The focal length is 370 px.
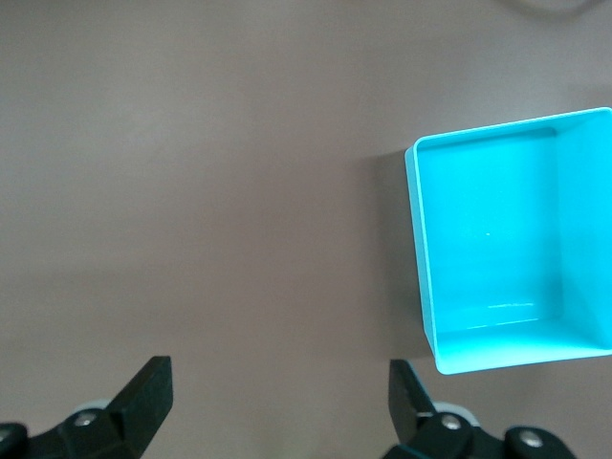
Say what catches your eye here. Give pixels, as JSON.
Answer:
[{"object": "bin", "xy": [421, 248]}]

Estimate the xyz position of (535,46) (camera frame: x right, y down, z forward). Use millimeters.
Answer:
(318, -259, 514)

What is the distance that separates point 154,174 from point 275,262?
0.756ft

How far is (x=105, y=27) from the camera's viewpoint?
0.530 metres

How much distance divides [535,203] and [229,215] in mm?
467

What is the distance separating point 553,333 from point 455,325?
138 mm

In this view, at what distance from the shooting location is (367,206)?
0.564m

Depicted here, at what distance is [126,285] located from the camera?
0.599m

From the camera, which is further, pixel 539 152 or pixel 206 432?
pixel 206 432

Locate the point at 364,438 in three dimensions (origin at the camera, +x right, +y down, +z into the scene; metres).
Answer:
(0.097, 0.357, 0.633)

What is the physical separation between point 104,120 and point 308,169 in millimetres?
316

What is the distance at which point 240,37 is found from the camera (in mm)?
526

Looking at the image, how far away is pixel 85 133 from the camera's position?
0.558 meters

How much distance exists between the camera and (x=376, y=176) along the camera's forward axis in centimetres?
55.5

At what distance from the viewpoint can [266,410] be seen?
63.0 centimetres

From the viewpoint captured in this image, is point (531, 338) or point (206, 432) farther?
point (206, 432)

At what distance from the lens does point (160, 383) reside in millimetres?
138

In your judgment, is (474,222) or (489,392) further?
(489,392)
